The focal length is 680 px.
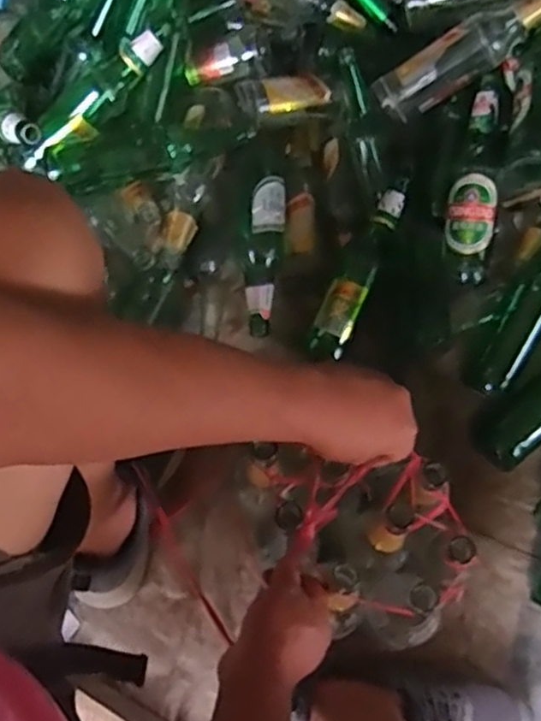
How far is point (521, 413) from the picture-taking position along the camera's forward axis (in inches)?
33.91

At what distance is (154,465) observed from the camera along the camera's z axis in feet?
2.63

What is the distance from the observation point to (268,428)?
0.47 m

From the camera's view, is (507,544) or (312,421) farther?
(507,544)

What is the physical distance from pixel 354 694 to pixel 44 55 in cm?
88.9

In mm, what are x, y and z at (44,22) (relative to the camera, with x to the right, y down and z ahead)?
(-296, -444, 905)

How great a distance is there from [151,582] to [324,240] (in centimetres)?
52.1

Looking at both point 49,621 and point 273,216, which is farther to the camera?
point 273,216

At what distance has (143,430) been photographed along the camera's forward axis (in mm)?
409

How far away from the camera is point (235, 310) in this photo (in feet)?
3.15

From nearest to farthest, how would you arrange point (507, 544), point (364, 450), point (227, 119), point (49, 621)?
point (49, 621), point (364, 450), point (507, 544), point (227, 119)

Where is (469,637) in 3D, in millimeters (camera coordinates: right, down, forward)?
(231, 322, 789)

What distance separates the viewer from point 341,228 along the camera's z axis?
0.99m

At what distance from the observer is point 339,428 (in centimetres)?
50.6

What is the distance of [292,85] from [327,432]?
2.092ft

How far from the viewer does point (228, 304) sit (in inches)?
38.08

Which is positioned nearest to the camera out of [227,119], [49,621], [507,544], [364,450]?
[49,621]

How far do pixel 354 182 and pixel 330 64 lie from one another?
0.16 metres

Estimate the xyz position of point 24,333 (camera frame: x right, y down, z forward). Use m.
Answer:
(-0.124, -0.014, 0.345)

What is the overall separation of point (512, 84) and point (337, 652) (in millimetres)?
741

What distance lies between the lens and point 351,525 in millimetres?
702

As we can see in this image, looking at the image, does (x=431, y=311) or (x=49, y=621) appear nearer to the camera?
(x=49, y=621)

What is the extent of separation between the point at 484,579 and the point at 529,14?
0.70m
